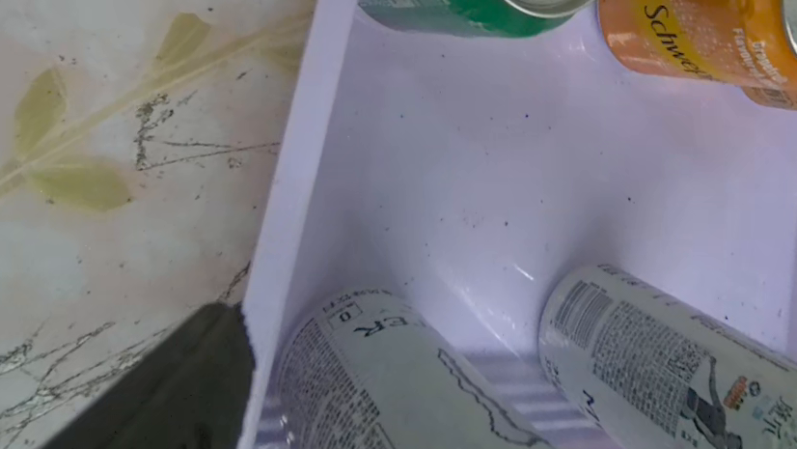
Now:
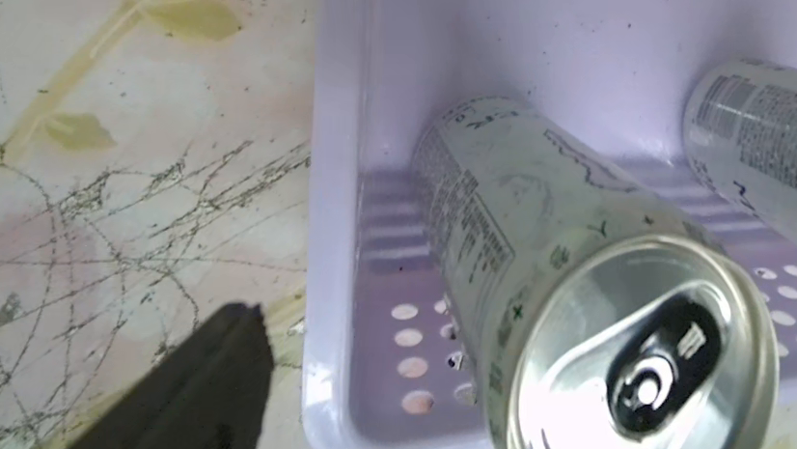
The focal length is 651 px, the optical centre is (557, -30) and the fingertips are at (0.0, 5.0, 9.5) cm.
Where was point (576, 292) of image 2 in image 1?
out of view
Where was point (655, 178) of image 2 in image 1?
[509, 373]
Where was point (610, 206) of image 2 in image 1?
out of view
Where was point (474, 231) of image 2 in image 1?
out of view
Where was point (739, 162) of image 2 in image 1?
[591, 374]
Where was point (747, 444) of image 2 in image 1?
out of view
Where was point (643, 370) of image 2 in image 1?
out of view
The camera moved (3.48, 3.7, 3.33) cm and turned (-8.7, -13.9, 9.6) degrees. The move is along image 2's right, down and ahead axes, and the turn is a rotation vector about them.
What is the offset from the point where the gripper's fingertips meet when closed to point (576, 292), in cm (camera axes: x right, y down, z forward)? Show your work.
Same point in image 1: out of view, so can't triangulate
Estimated depth ≈ 11.5 cm
Right of the camera ≈ 0.3 cm
Down from the camera ≈ 5.3 cm
Offset = (right, down, depth) - fingertips = (0.3, 5.3, 11.5) - (0.0, 5.0, 9.5) = (0.3, 0.3, 2.0) cm
Between the fingers? no
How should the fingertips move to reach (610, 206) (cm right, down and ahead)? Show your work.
Same point in image 1: out of view, so can't triangulate
Estimated depth ≈ 13.0 cm
Right of the camera ≈ 1.1 cm
Down from the camera ≈ 4.4 cm
Offset = (right, down, depth) - fingertips = (1.1, 4.4, 13.0) - (0.0, 5.0, 9.5) = (1.1, -0.6, 3.5) cm
Between the fingers? no
